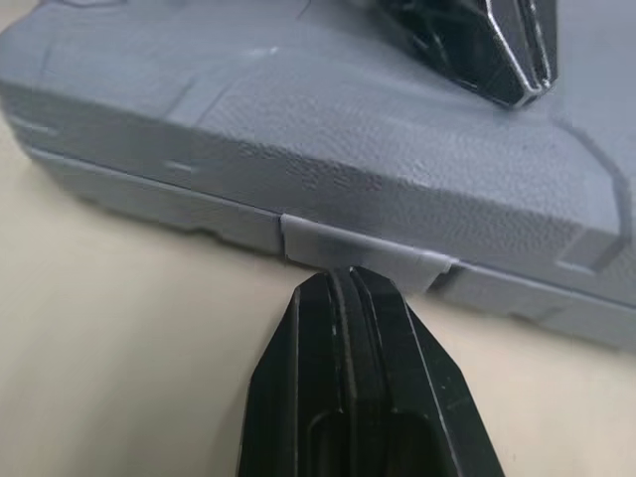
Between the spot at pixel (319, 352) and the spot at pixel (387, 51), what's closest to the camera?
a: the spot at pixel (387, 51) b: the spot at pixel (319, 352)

b

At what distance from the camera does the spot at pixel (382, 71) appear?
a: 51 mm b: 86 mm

b

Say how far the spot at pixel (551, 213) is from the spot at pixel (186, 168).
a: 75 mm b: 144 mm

a

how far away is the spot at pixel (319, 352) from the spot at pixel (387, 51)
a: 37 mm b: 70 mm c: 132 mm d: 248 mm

b

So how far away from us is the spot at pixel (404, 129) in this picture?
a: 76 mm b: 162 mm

a

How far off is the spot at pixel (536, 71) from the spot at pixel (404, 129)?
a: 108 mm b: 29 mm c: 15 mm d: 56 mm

b

